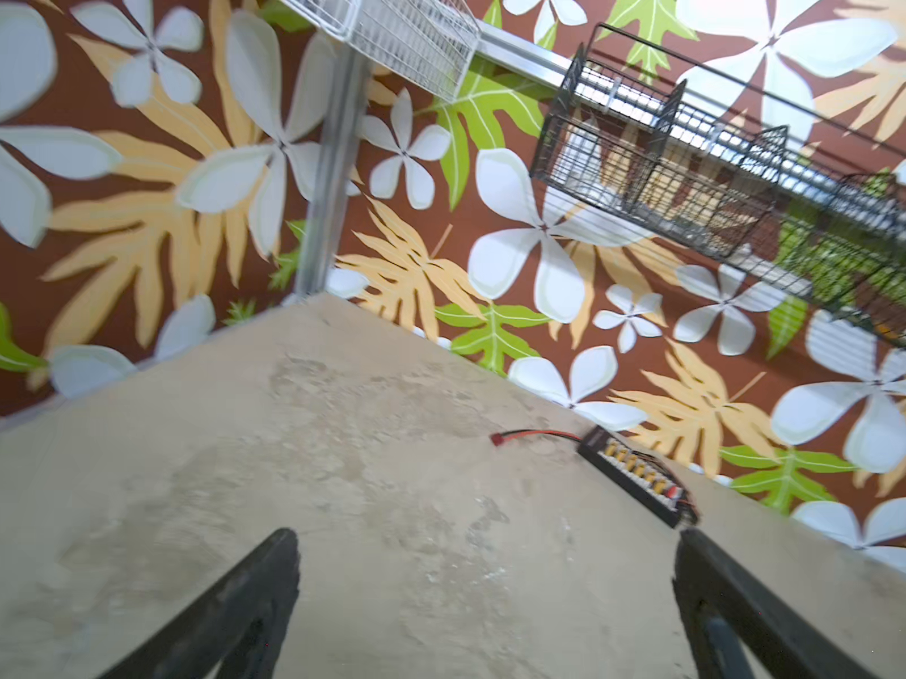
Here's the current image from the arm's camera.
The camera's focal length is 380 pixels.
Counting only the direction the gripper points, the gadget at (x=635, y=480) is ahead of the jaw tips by 28.6 cm.
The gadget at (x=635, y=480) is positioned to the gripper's right.
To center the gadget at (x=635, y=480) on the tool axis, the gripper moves 18.5 cm right and 27.6 cm down.
